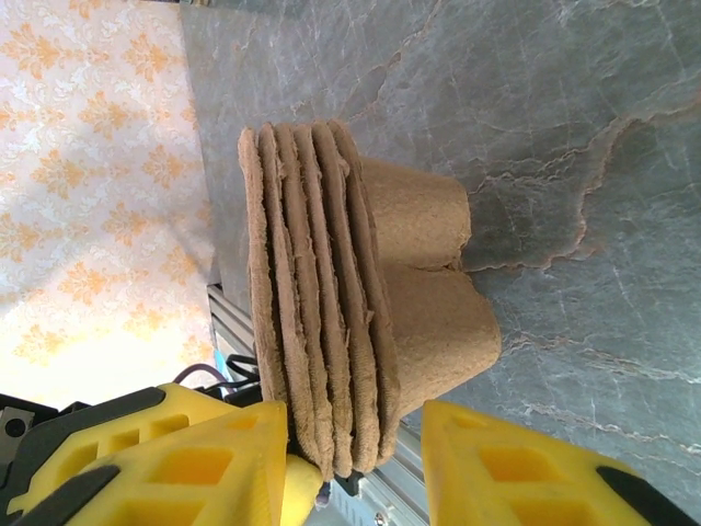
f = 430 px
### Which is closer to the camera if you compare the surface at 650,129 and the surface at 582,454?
Looking at the surface at 650,129 and the surface at 582,454, the camera sits closer to the surface at 582,454.

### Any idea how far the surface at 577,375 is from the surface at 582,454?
The vector from the surface at 577,375 to the surface at 582,454 has a length of 0.105 m.

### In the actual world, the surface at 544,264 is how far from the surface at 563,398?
distance from the surface at 544,264 to the surface at 563,398 is roughly 0.053 m

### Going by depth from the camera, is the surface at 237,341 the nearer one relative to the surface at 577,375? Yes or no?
No.

